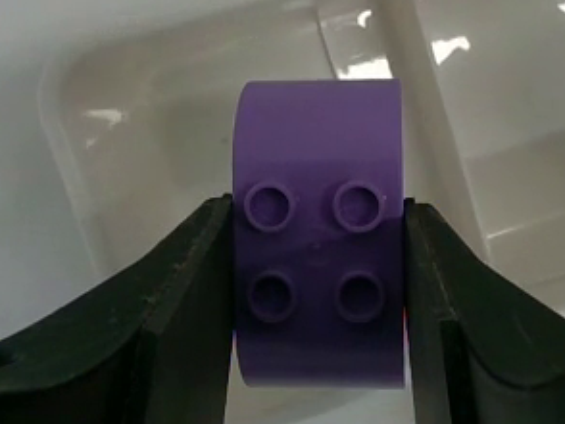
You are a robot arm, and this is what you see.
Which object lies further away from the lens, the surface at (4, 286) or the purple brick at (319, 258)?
the surface at (4, 286)

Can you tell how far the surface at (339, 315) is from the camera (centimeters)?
Depth: 13.9 centimeters.

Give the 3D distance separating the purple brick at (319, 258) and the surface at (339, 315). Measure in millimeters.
roughly 11 millimeters

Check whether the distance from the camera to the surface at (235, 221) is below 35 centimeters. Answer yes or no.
Yes

